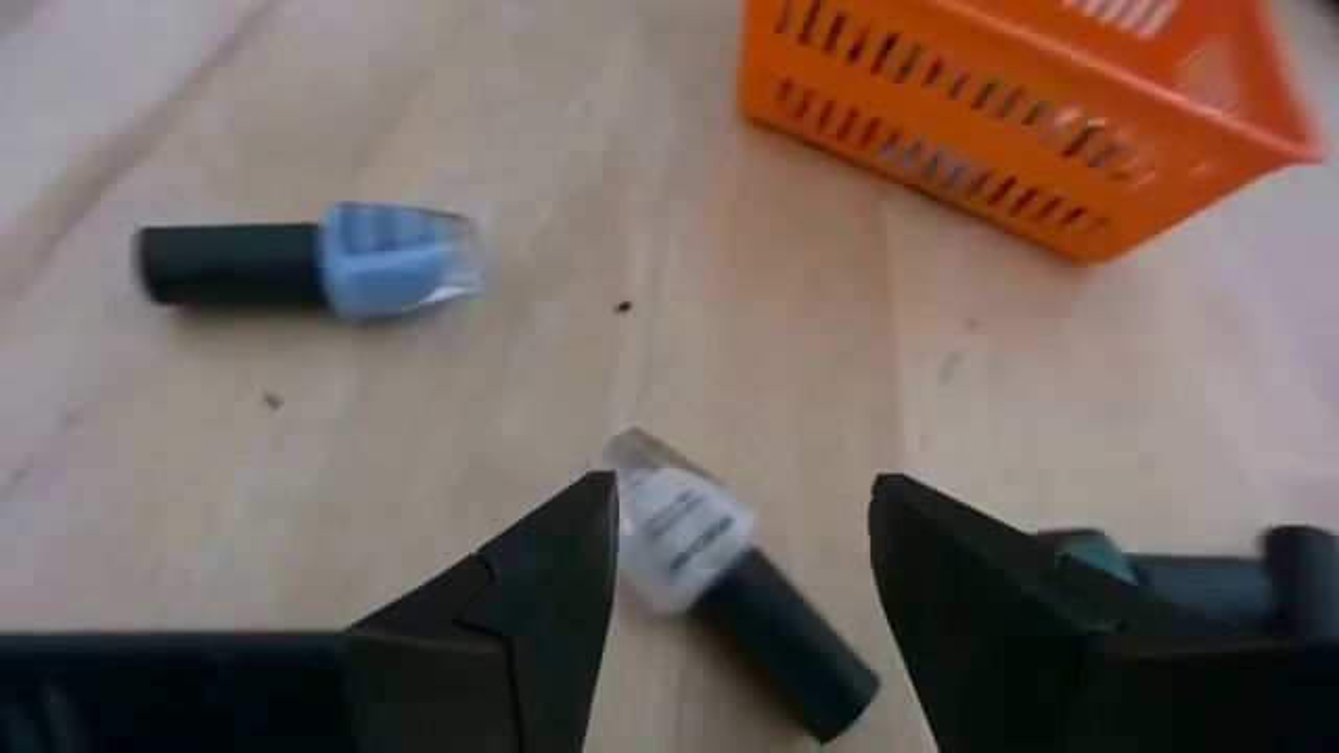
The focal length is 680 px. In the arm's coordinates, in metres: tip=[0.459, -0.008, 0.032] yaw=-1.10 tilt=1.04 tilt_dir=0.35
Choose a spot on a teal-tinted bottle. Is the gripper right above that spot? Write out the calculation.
Teal-tinted bottle: pixel (1172, 569)
Where the gripper would land: (726, 520)
Error right in the picture ≈ 0.095 m
Error up in the picture ≈ 0.002 m
Picture right, in the arm's axes = (cos(yaw), sin(yaw)) = (cos(-1.10), sin(-1.10)) = (0.454, -0.891)
Picture up, in the arm's axes = (-sin(yaw), cos(yaw)) = (0.891, 0.454)
Move = error right × picture right + error up × picture up = 0.095 × (0.454, -0.891) + 0.002 × (0.891, 0.454) = (0.045, -0.084) m
Target = tip + move = (0.459, -0.008) + (0.045, -0.084) = (0.504, -0.092) m
Distance to move = √(0.045² + (-0.084)²) = 0.095 m
Lined up (within 0.02 m)? 0.095 ≥ 0.02, so no
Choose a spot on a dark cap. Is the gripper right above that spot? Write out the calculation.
Dark cap: pixel (314, 264)
Where the gripper would land: (726, 520)
Error right in the picture ≈ -0.082 m
Error up in the picture ≈ 0.048 m
Picture right, in the arm's axes = (cos(yaw), sin(yaw)) = (cos(-1.10), sin(-1.10)) = (0.454, -0.891)
Picture up, in the arm's axes = (-sin(yaw), cos(yaw)) = (0.891, 0.454)
Move = error right × picture right + error up × picture up = -0.082 × (0.454, -0.891) + 0.048 × (0.891, 0.454) = (0.006, 0.095) m
Target = tip + move = (0.459, -0.008) + (0.006, 0.095) = (0.465, 0.087) m
Distance to move = √(0.006² + 0.095²) = 0.095 m
Lined up (within 0.02 m)? 0.095 ≥ 0.02, so no
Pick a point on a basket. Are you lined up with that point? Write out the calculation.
Basket: pixel (1028, 105)
Where the gripper would land: (726, 520)
Error right in the picture ≈ 0.077 m
Error up in the picture ≈ 0.111 m
Picture right, in the arm's axes = (cos(yaw), sin(yaw)) = (cos(-1.10), sin(-1.10)) = (0.454, -0.891)
Picture up, in the arm's axes = (-sin(yaw), cos(yaw)) = (0.891, 0.454)
Move = error right × picture right + error up × picture up = 0.077 × (0.454, -0.891) + 0.111 × (0.891, 0.454) = (0.134, -0.018) m
Target = tip + move = (0.459, -0.008) + (0.134, -0.018) = (0.593, -0.026) m
Distance to move = √(0.134² + (-0.018)²) = 0.135 m
Lined up (within 0.02 m)? 0.135 ≥ 0.02, so no
